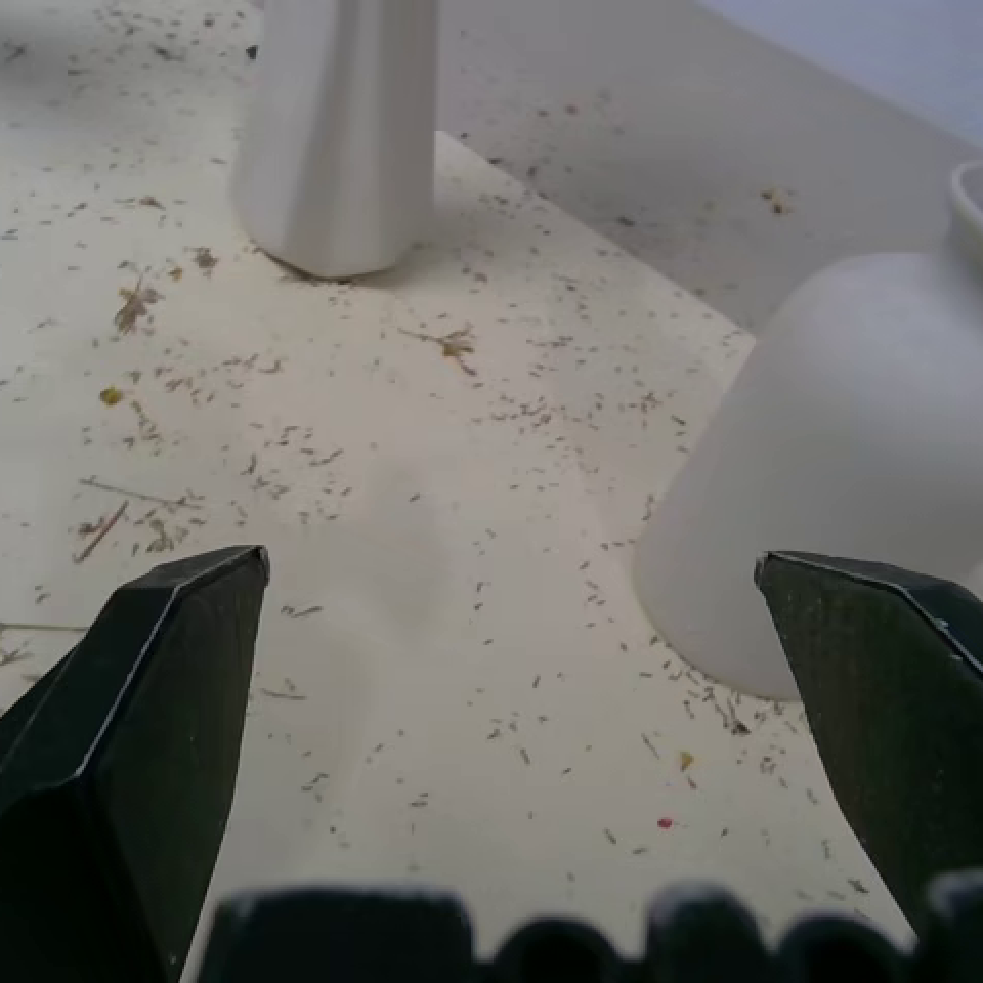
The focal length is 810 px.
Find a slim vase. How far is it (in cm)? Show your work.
Position in the image: (340, 134)
Edge pixels: (244, 134), (432, 142)
Size in pixels = sqrt((432 - 244)**2 + (142 - 134)**2) = 188 px
Physical size ~ 6.8 cm
Depth = focal length * physical size / size in pixels = 810 * 6.8 / 188 = 29.3 cm
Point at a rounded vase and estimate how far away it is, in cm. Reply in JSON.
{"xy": [912, 439], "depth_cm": 16.7}
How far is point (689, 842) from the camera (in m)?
0.203
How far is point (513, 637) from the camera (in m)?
0.230
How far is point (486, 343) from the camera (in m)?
0.315
